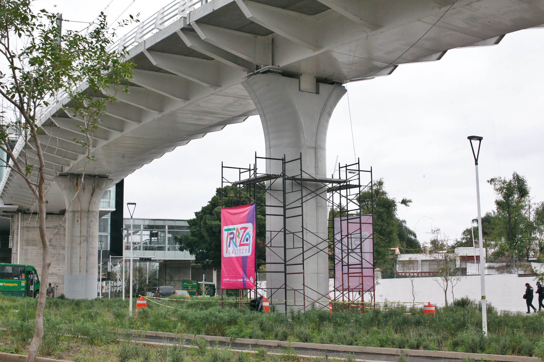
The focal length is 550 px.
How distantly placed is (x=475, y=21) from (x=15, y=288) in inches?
1620

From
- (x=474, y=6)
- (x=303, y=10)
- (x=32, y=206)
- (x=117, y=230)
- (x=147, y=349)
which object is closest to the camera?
(x=147, y=349)

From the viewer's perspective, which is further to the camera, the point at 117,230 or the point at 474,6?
the point at 117,230

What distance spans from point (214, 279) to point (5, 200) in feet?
84.6

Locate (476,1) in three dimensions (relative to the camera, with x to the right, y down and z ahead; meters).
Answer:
(5.11, -4.48, 13.88)

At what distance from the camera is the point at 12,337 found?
13.5 meters

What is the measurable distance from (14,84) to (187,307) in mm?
15756

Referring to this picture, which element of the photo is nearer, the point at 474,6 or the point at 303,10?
the point at 474,6

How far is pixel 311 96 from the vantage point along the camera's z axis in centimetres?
2009

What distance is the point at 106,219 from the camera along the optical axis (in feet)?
234

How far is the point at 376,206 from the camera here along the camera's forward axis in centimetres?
4700

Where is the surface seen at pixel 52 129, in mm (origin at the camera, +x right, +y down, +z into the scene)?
(-12674, -2971, 32062)

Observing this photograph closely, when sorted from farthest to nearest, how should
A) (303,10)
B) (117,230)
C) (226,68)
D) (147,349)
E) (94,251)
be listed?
(117,230) → (94,251) → (226,68) → (303,10) → (147,349)

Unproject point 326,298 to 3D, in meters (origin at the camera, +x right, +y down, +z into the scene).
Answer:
(1.89, 4.12, 19.42)

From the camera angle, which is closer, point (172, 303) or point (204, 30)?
point (204, 30)

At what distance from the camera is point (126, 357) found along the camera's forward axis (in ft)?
36.1

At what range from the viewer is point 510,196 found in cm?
4269

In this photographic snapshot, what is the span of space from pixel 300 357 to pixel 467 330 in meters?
5.53

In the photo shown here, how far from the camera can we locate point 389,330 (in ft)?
45.0

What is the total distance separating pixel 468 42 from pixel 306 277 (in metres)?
9.33

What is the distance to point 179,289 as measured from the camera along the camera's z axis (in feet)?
246

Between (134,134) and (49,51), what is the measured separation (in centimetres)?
1704

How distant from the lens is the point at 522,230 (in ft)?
138
